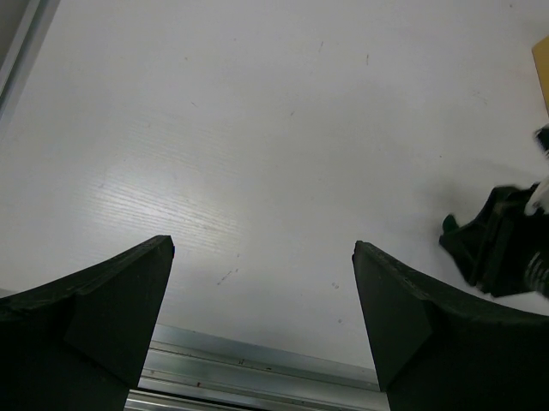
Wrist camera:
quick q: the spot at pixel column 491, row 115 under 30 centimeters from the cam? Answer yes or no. No.
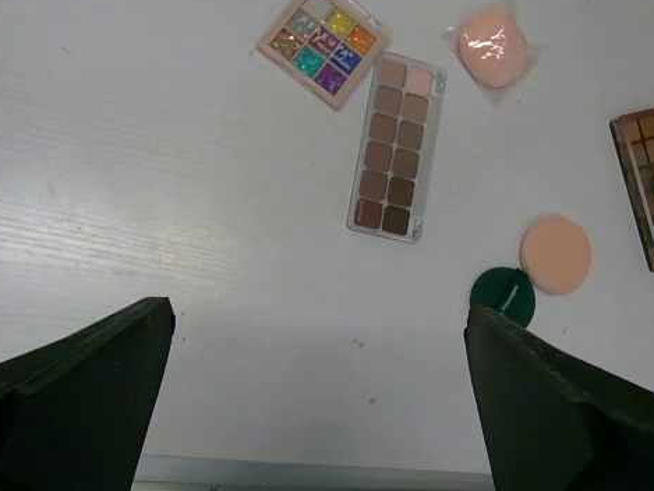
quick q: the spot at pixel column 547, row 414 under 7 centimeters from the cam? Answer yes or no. No.
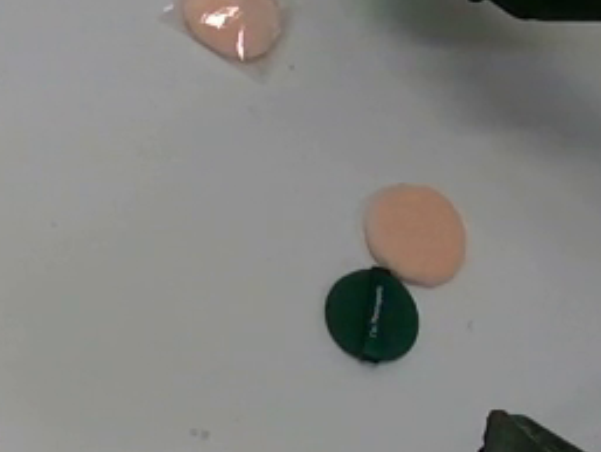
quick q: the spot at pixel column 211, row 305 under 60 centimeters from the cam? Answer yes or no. Yes.
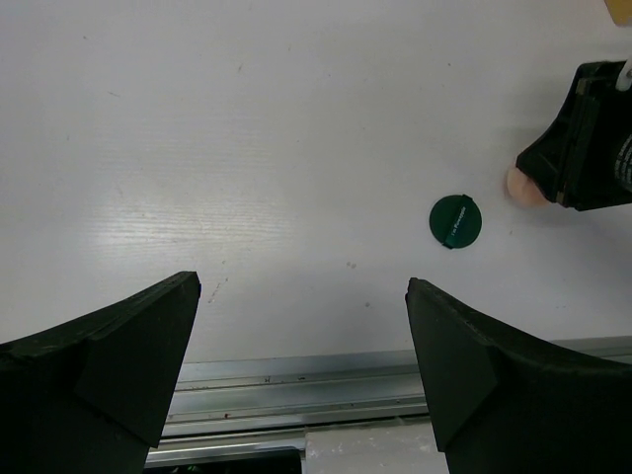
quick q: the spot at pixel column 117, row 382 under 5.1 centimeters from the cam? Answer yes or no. No.
